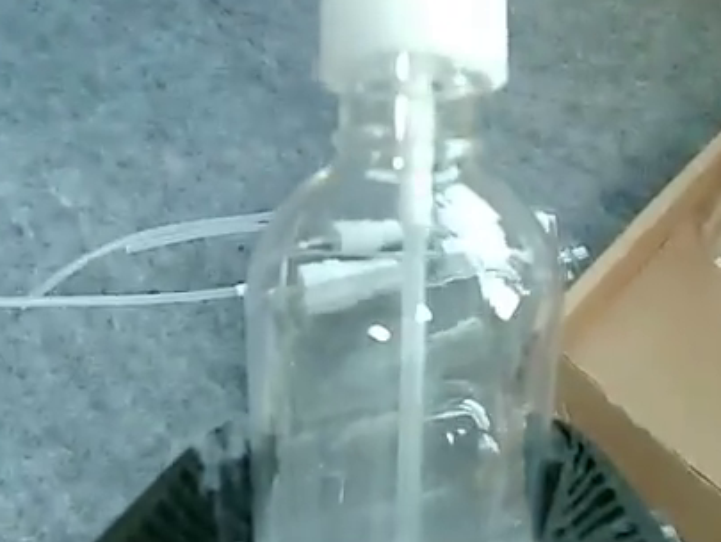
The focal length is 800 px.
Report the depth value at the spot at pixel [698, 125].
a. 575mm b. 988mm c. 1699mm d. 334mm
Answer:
d
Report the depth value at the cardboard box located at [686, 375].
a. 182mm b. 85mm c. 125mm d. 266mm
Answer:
d
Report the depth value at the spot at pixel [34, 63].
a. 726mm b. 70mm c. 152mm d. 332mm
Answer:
d
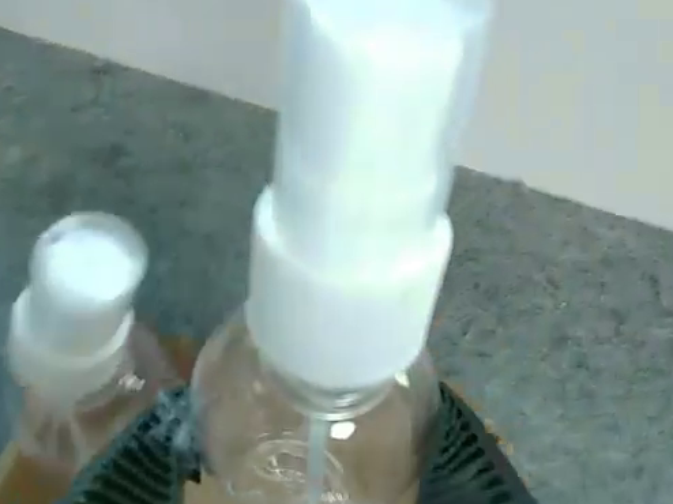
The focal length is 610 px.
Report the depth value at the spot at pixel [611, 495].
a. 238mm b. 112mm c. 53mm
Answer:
a
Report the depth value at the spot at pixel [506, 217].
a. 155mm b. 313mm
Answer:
b
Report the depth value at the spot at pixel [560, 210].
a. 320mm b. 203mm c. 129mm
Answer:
a
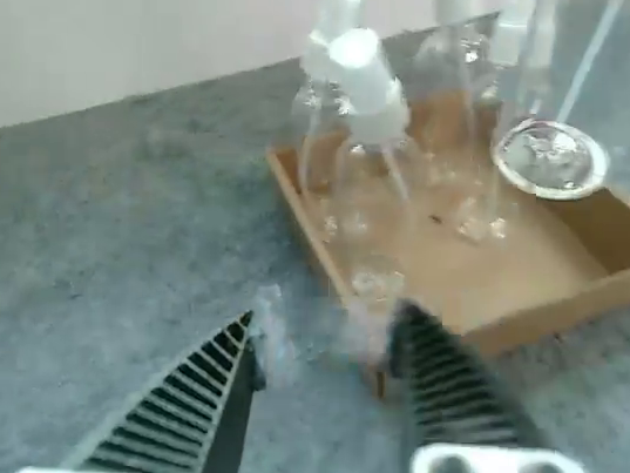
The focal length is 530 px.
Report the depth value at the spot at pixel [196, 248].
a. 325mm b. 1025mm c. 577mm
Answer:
a
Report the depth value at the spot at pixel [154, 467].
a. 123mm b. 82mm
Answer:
b
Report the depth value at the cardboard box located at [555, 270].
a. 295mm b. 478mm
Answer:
a
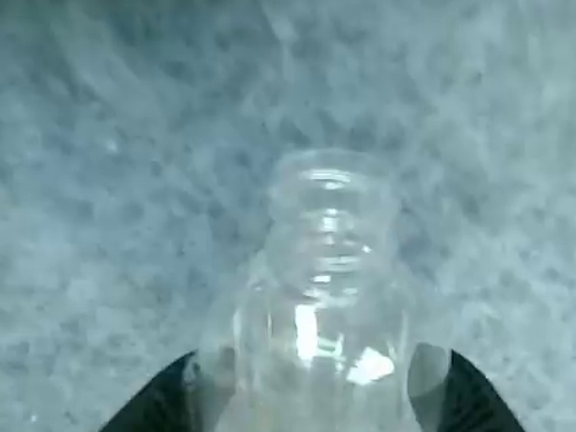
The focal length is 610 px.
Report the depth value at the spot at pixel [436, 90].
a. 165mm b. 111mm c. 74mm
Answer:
b
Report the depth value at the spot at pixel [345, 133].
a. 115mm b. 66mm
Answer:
a
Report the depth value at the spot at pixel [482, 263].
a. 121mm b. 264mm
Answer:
a
